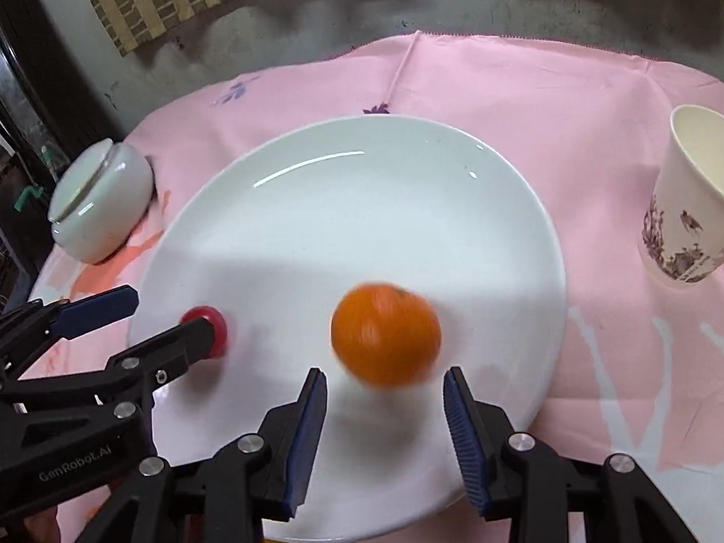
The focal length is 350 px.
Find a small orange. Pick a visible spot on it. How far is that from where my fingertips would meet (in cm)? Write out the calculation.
Where the fingertips would meet: pixel (391, 385), depth ≈ 12.9 cm
Small orange: pixel (386, 332), depth ≈ 13.3 cm
Ahead = object depth − fingertip depth = 13.3 − 12.9 = 0.4 cm
Right of the fingertips ≈ -0.2 cm
Down from the fingertips ≈ -2.0 cm
Straight-line distance = √(ahead² + right² + down²) = √(0.4² + (-0.2)² + (-2.0)²) = 2.0 cm
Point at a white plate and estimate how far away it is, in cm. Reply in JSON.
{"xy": [336, 205], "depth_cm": 22.1}
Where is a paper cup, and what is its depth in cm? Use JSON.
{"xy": [684, 243], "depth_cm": 12.0}
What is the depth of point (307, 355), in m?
0.179
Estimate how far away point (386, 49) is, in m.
0.310
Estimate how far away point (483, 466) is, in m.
0.071
